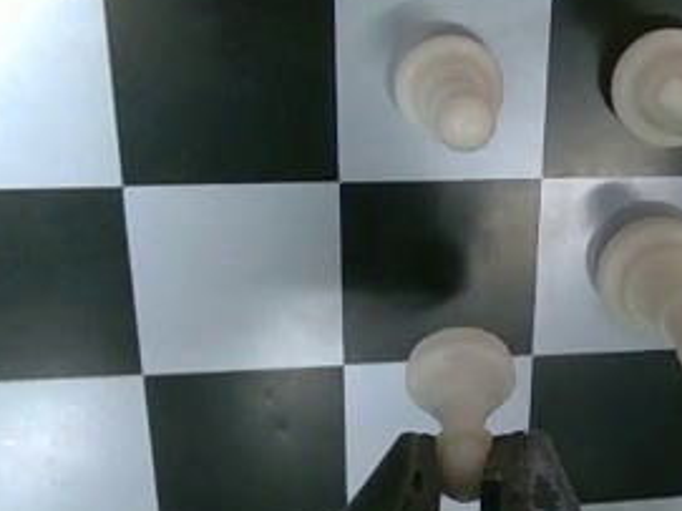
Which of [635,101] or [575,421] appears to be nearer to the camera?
[635,101]

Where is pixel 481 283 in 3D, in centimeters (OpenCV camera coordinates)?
(2.3, 0.5, 17.5)

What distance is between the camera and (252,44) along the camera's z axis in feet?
0.524

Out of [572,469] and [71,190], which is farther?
[572,469]

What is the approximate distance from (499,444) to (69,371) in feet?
0.247

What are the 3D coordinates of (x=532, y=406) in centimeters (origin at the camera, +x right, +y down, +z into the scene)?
(3.3, 2.6, 18.5)

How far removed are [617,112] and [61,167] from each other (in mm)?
82

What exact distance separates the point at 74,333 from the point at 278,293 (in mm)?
32

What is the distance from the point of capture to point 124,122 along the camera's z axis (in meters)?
0.164

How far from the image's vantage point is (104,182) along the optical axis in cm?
16.7

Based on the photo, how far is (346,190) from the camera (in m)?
0.169

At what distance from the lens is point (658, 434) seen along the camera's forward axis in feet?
0.616

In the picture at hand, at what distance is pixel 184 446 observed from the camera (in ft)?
0.608

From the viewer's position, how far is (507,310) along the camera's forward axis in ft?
0.582

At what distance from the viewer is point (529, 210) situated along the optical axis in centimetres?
17.0

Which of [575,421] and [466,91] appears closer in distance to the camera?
[466,91]

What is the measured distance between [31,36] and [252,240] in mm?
42
